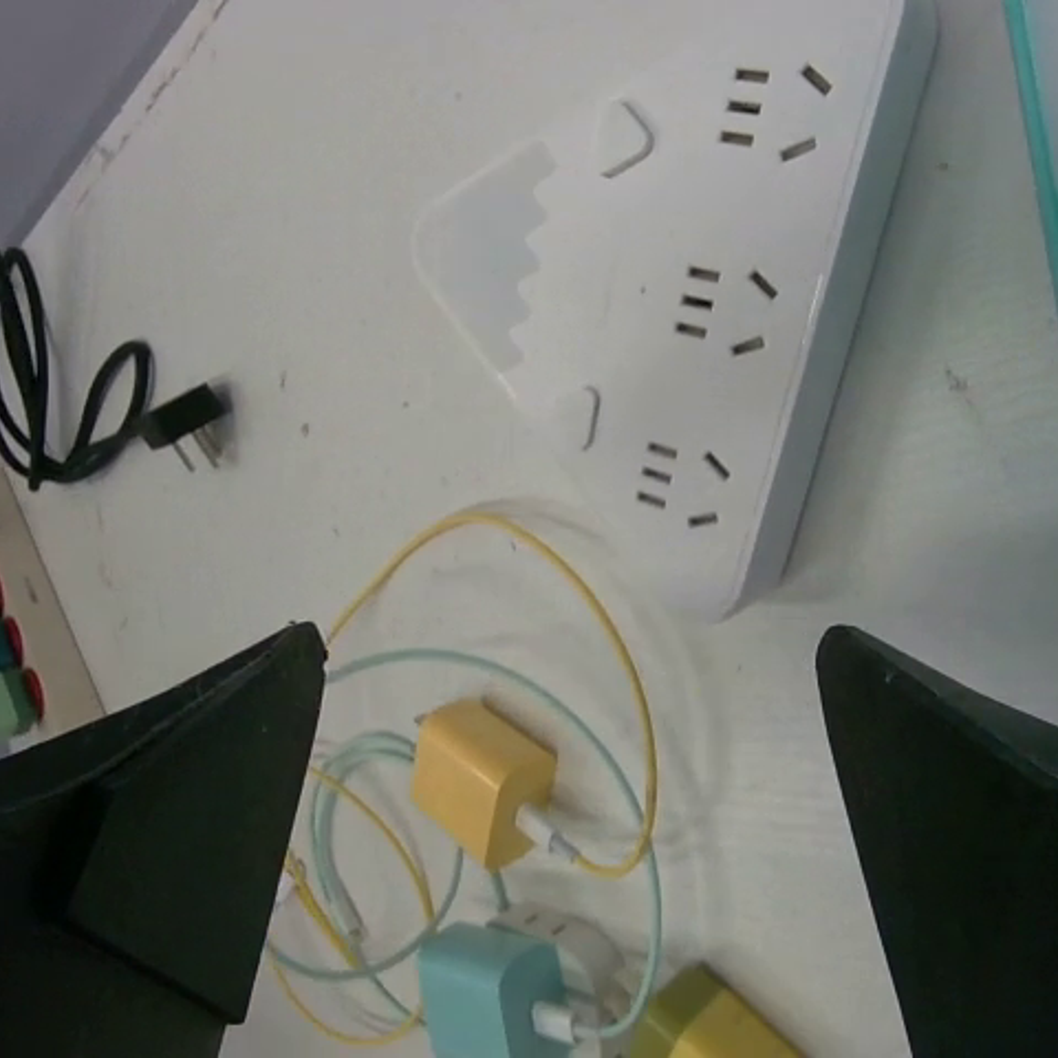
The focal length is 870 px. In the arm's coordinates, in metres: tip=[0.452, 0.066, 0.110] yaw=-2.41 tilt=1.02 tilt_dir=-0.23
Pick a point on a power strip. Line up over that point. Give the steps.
Power strip: at (655, 270)
Spot straight below the gripper: (832, 585)
Offset right in the picture ≈ -0.026 m
Offset up in the picture ≈ 0.074 m
Picture right, in the arm's axes = (cos(yaw), sin(yaw)) = (cos(-2.41), sin(-2.41)) = (-0.744, -0.668)
Picture up, in the arm's axes = (-sin(yaw), cos(yaw)) = (0.668, -0.744)
Move = offset right × picture right + offset up × picture up = -0.026 × (-0.744, -0.668) + 0.074 × (0.668, -0.744) = (0.069, -0.038) m
New position = tip + move = (0.452, 0.066) + (0.069, -0.038) = (0.521, 0.028) m
Length of the move = √(0.069² + (-0.038)²) = 0.079 m
Lined up already (within 0.02 m)? 0.079 ≥ 0.02, so no
